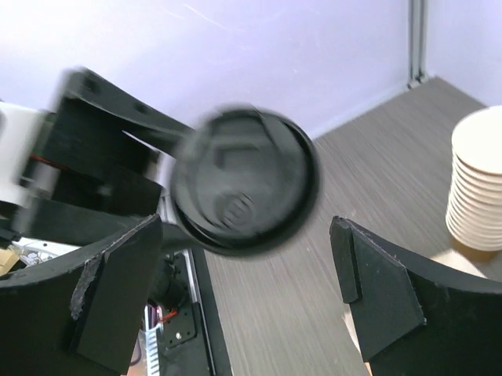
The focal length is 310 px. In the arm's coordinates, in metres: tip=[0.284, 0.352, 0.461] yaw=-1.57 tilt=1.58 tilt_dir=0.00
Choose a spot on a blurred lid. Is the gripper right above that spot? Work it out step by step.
Blurred lid: at (243, 180)
Spot straight below the gripper: (250, 230)
Offset right in the image ≈ -0.001 m
Offset up in the image ≈ 0.025 m
Image right, in the arm's axes = (cos(yaw), sin(yaw)) = (cos(-1.57), sin(-1.57)) = (0.001, -1.000)
Image up, in the arm's axes = (-sin(yaw), cos(yaw)) = (1.000, 0.001)
Move = offset right * image right + offset up * image up = -0.001 * (0.001, -1.000) + 0.025 * (1.000, 0.001) = (0.025, 0.001) m
Target = tip + move = (0.284, 0.352) + (0.025, 0.001) = (0.309, 0.353) m
Length of the move = sqrt(0.025^2 + 0.001^2) = 0.025 m
Lined up (within 0.02 m)? 0.025 >= 0.02, so no
